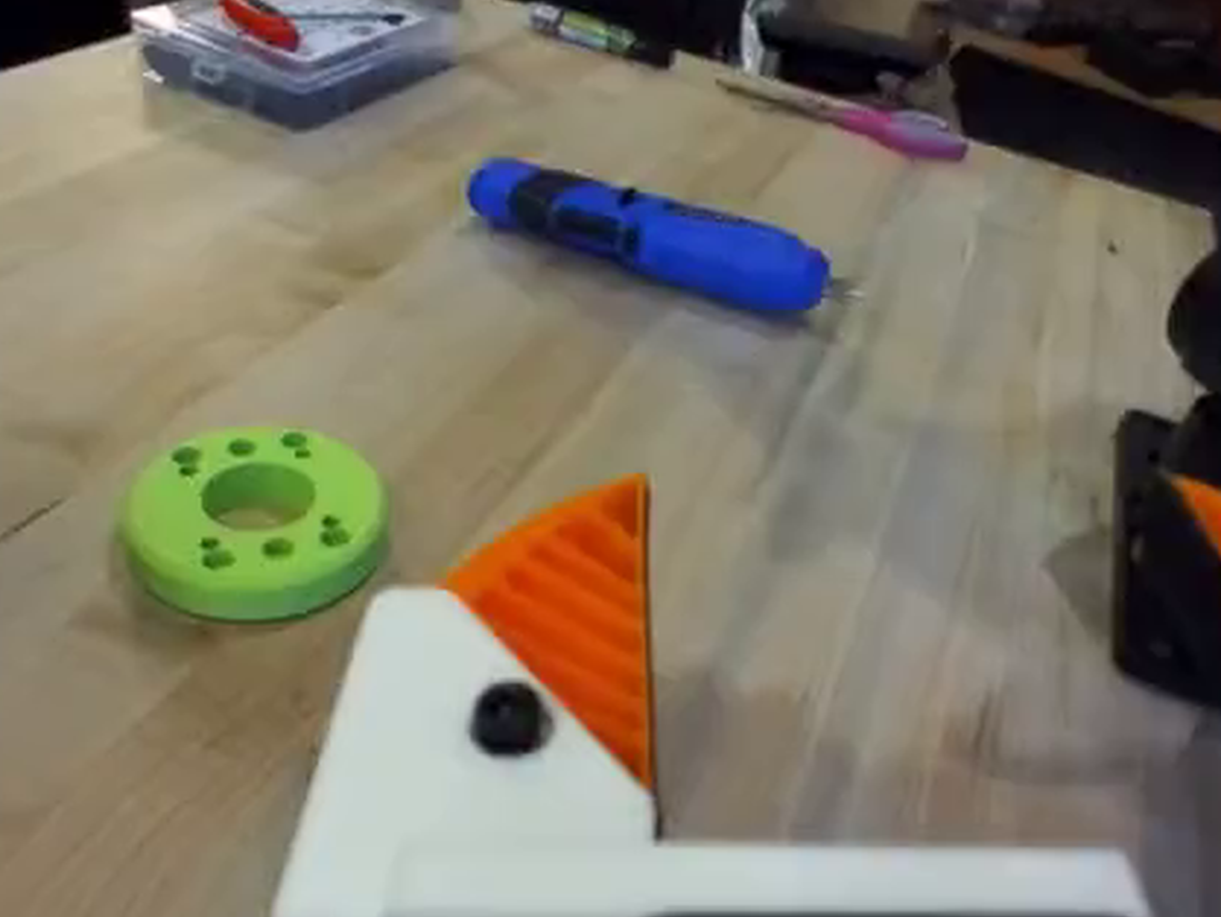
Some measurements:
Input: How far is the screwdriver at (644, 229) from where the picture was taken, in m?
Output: Approx. 0.58 metres
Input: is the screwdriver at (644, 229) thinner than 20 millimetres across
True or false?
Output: False
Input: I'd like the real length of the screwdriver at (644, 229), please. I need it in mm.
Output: Approx. 210 millimetres
